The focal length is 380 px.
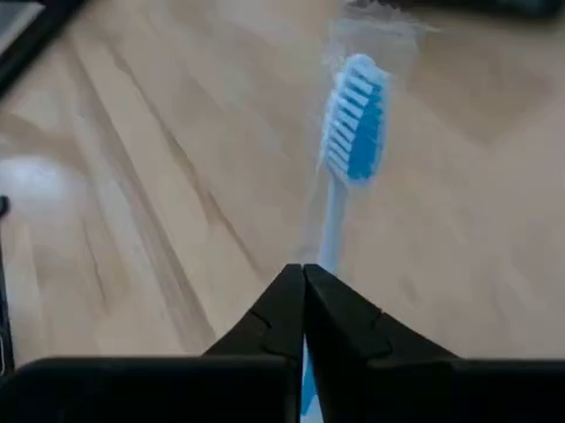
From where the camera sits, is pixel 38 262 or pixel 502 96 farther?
pixel 38 262

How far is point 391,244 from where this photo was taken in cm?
20.8

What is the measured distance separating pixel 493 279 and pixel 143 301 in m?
0.22

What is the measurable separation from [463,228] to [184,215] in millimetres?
189

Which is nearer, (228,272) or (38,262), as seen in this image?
(228,272)

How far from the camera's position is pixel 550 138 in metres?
0.19

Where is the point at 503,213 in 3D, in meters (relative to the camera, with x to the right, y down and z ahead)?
(0.107, 0.001, 0.189)

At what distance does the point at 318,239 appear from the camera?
22.9cm

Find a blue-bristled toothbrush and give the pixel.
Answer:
[349,129]

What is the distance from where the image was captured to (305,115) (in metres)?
0.27

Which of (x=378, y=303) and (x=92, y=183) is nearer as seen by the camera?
(x=378, y=303)

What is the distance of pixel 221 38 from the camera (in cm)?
34.7

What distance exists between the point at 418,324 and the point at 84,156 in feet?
1.15

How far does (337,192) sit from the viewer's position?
234 millimetres

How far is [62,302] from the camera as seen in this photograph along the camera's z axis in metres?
0.32

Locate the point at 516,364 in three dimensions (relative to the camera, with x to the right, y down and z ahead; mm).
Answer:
(21, 14, 36)

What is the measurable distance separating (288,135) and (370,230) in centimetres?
9.4

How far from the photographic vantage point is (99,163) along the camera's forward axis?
0.36 metres
